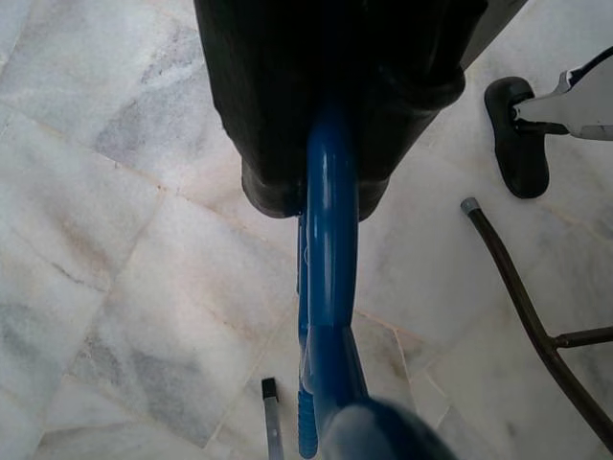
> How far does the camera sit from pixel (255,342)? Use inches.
about 24.4 in
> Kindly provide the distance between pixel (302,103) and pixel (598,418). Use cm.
about 48.2 cm
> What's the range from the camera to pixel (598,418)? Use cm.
about 38.3 cm
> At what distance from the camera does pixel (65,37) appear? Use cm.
about 60.0 cm
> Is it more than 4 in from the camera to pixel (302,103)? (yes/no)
no
